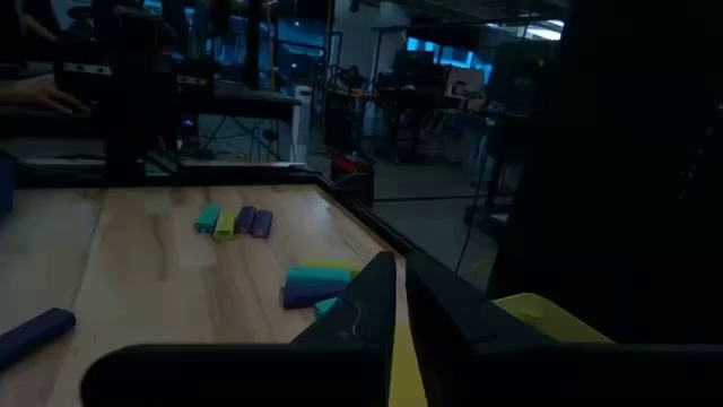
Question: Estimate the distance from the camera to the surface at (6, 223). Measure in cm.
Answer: 46.7 centimetres

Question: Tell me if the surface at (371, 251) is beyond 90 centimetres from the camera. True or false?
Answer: False

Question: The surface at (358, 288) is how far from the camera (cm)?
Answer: 7.9 centimetres

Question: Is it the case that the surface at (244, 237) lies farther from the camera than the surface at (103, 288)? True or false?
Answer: True

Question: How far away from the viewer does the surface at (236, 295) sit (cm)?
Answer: 39.6 centimetres

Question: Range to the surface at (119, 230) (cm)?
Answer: 49.3 centimetres

